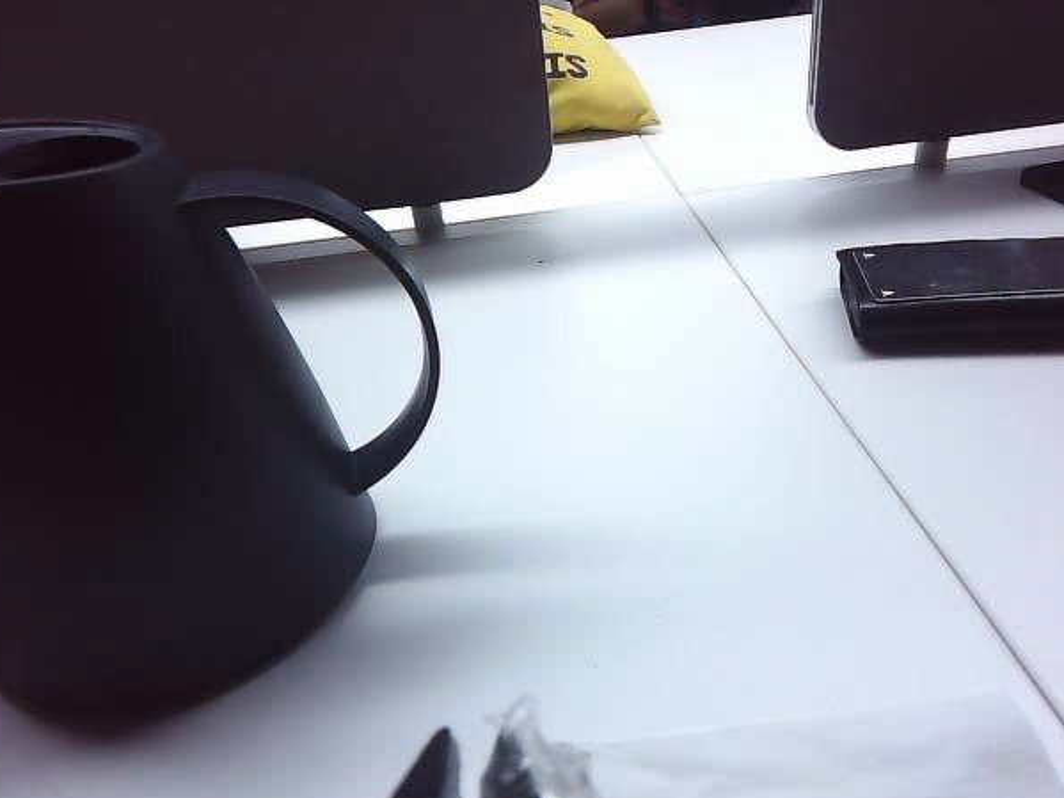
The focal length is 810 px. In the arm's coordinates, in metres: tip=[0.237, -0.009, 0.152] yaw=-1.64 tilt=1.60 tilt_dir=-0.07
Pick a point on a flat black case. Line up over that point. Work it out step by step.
Flat black case: at (977, 290)
Spot straight below the gripper: below the image
Offset right in the image ≈ 0.211 m
Offset up in the image ≈ 0.334 m
Image right, in the arm's axes = (cos(yaw), sin(yaw)) = (cos(-1.64), sin(-1.64)) = (-0.069, -0.998)
Image up, in the arm's axes = (-sin(yaw), cos(yaw)) = (0.998, -0.069)
Move = offset right × image right + offset up × image up = 0.211 × (-0.069, -0.998) + 0.334 × (0.998, -0.069) = (0.319, -0.234) m
New position = tip + move = (0.237, -0.009) + (0.319, -0.234) = (0.556, -0.243) m
Distance to move = √(0.319² + (-0.234)²) = 0.396 m
Lined up before moving (within 0.02 m)? 0.396 ≥ 0.02, so no
